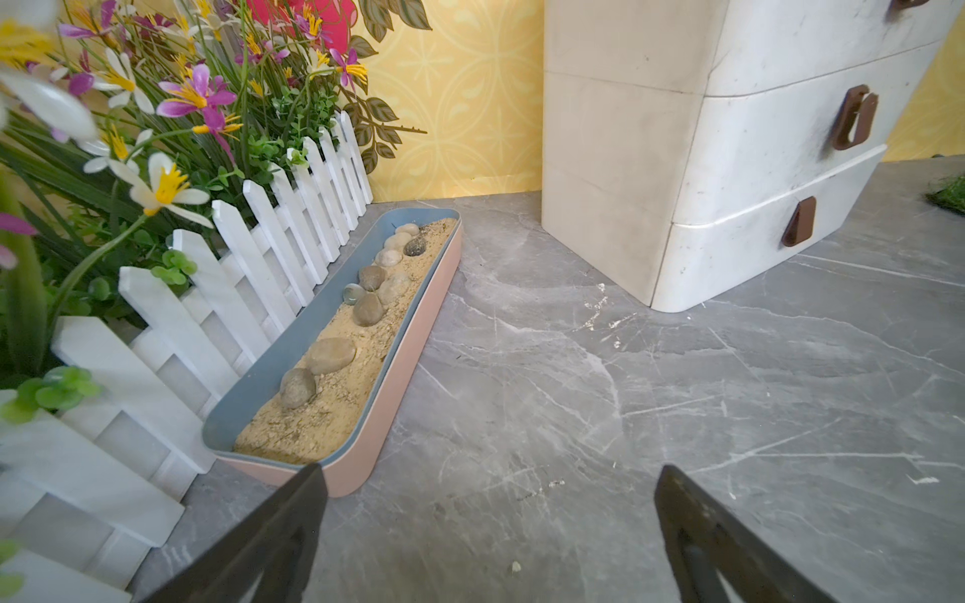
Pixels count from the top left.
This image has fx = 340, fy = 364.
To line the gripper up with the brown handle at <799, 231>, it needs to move 0.267 m right.
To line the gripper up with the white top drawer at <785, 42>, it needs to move 0.164 m right.
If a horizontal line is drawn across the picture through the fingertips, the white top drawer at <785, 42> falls above it.
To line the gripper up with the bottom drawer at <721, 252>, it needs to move 0.184 m right.
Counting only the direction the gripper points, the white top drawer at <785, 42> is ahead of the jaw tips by 0.159 m.
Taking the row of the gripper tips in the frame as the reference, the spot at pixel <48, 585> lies below it.
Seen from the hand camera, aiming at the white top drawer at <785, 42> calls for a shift up.
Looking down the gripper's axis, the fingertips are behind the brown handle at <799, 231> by 0.214 m.
